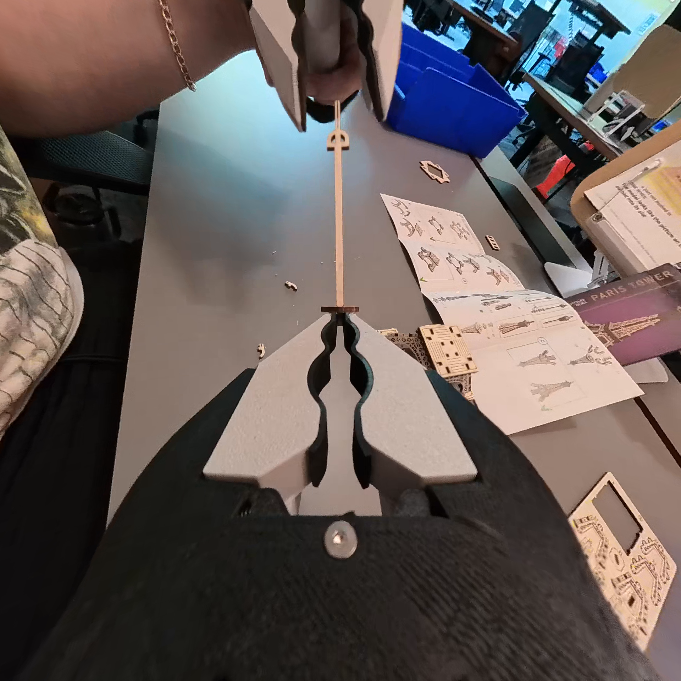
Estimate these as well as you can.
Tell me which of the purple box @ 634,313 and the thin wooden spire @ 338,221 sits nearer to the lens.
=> Between the purple box @ 634,313 and the thin wooden spire @ 338,221, the one closer to the camera is the thin wooden spire.
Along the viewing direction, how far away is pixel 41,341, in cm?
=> Relative to the camera, pixel 41,341 sits at a depth of 18.7 centimetres.
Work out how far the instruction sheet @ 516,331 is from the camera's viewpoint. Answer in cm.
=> The camera is separated from the instruction sheet @ 516,331 by 31.0 centimetres.
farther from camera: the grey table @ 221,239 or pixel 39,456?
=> Between the grey table @ 221,239 and pixel 39,456, the greater distance from the camera belongs to the grey table @ 221,239.
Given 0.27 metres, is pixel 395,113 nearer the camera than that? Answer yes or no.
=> no
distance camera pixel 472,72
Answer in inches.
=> Relative to the camera, pixel 472,72 sits at a depth of 26.5 inches.
